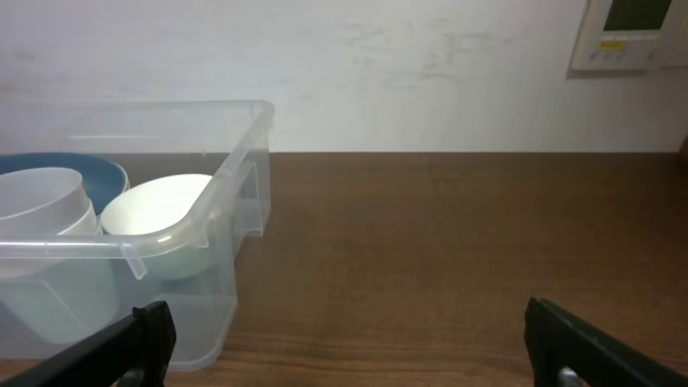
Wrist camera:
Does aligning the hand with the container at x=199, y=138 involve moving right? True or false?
False
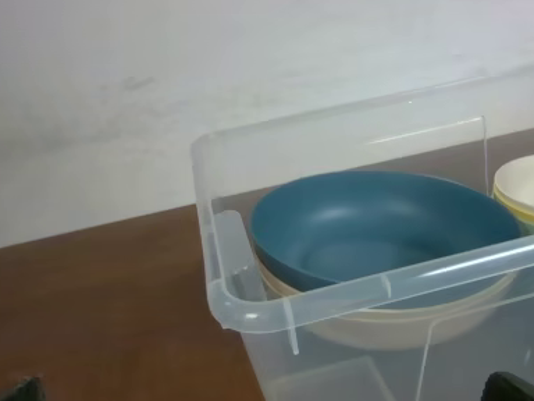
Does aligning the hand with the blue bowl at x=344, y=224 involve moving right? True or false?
True
